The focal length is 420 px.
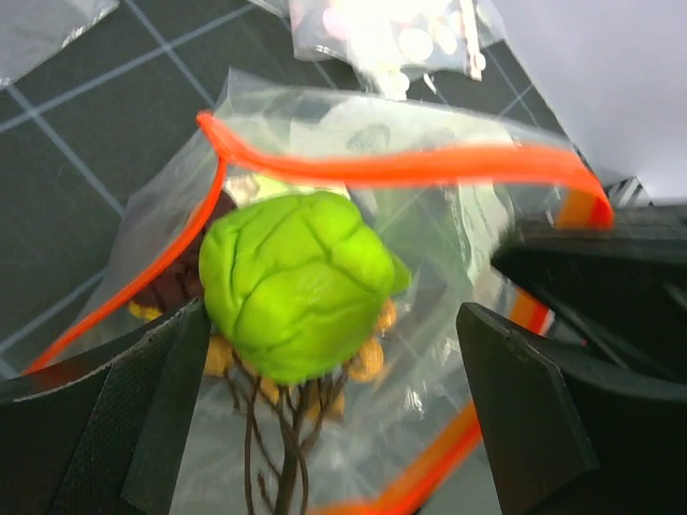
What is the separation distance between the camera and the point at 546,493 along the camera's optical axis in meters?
0.09

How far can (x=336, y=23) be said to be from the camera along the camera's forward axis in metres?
0.34

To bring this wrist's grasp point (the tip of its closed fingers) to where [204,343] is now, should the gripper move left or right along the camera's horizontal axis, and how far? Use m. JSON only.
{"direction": "left", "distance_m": 0.044}

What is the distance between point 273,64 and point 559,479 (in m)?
0.35

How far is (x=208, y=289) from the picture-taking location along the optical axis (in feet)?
0.45

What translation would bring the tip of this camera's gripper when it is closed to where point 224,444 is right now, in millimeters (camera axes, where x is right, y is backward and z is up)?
(-79, -139, -109)

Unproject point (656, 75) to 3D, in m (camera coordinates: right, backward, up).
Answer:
(0.347, -0.463, 0.205)

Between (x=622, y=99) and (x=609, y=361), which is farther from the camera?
(x=622, y=99)

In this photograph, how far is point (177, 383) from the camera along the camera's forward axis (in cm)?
11.8

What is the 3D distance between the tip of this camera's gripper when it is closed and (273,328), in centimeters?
2.8

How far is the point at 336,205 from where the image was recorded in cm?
14.3

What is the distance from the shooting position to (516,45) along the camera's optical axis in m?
0.50

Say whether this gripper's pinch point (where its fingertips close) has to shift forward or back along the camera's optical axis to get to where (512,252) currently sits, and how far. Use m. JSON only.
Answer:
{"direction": "back", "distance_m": 0.046}

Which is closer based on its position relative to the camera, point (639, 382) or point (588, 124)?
point (639, 382)

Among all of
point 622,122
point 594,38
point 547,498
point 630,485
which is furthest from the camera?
point 622,122

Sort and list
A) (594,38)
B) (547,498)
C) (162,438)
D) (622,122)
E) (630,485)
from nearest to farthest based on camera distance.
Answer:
(630,485), (547,498), (162,438), (594,38), (622,122)

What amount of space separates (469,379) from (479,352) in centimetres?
1.5

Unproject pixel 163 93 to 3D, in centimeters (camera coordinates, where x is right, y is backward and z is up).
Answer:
(-13.4, -30.9, 12.3)

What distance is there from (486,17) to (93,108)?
418 mm

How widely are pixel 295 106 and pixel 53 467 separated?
32.6cm

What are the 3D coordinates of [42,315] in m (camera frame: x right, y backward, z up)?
(-0.186, -0.256, -0.035)

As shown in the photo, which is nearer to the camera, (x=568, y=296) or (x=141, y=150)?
(x=568, y=296)

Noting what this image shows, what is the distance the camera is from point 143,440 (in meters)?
0.10

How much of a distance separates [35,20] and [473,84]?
15.37 inches

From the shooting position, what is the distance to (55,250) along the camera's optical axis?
0.866ft

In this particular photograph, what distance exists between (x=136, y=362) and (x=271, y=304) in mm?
42

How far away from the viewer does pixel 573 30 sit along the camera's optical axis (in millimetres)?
487
